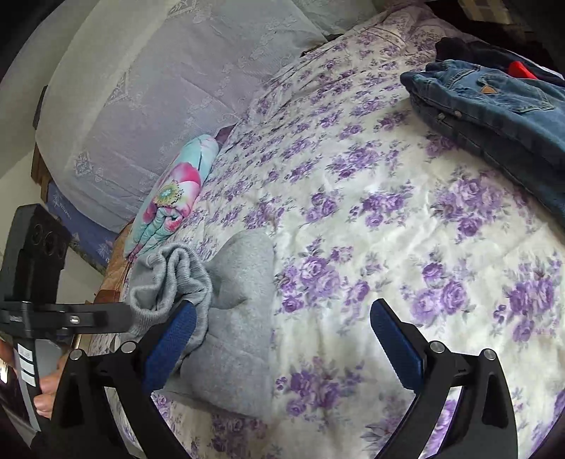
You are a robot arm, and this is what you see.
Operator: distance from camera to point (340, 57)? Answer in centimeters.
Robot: 45 centimeters
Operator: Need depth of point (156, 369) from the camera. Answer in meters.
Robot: 0.06 meters
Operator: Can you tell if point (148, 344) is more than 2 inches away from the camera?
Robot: Yes
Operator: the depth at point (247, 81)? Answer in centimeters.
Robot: 61 centimeters
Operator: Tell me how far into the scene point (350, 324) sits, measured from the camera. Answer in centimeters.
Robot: 14 centimeters
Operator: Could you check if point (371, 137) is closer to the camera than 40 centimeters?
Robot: Yes
